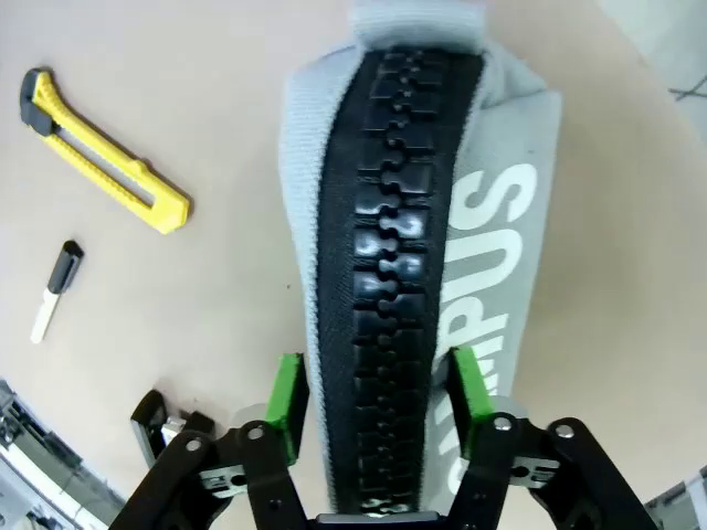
Find the depth of the grey pencil case seen at (409, 220). Answer in a sentence.
Its depth is about 0.078 m.
Find the depth of the point at (83, 69). Answer in a sentence.
Its depth is about 0.158 m.
Find the depth of the point at (150, 109). Answer in a sentence.
Its depth is about 0.162 m.
Find the depth of the point at (136, 299). Answer in a sentence.
Its depth is about 0.218 m.
Find the depth of the point at (54, 34). Answer in a sentence.
Its depth is about 0.151 m.
Find the depth of the point at (666, 368). Answer in a sentence.
Its depth is about 0.161 m.
How far from the camera would you say the point at (637, 133) is? Tell me briefly.
Somewhere near 0.122 m.
camera to the point at (526, 275) distance pls
Tell me briefly.
Depth: 0.147 m.
